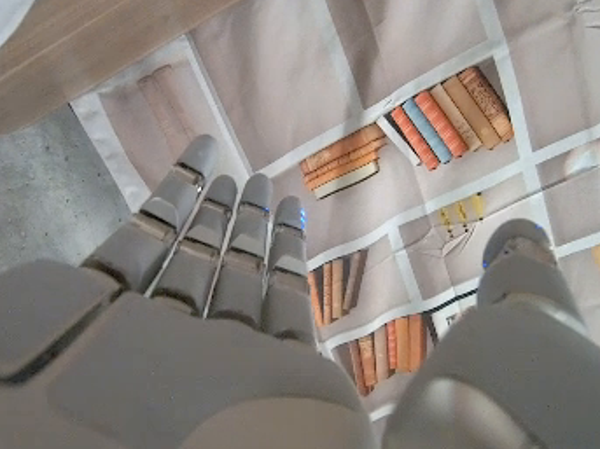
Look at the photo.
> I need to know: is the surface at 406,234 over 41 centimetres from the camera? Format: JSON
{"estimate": true}
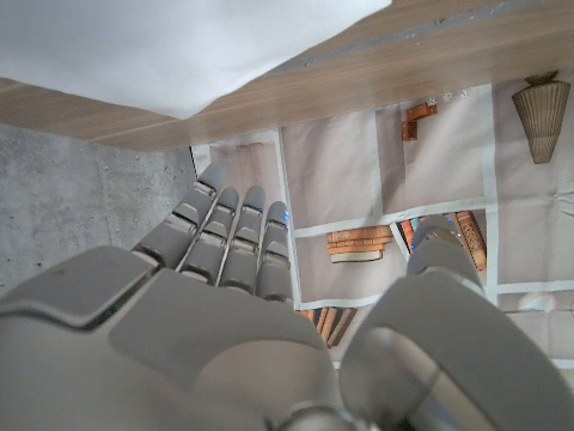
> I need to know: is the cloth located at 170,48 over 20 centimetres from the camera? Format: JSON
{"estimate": false}
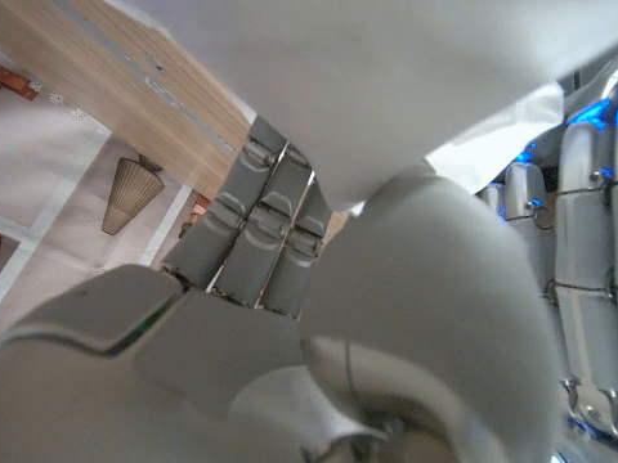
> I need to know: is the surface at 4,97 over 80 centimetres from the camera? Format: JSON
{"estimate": false}
